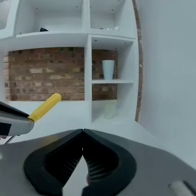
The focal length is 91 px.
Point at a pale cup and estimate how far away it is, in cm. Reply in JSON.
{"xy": [108, 69], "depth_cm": 55.4}
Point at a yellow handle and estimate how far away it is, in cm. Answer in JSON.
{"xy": [45, 106], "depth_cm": 16.8}
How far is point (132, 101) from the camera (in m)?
0.52
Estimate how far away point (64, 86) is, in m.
0.77
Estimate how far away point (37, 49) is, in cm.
69.9
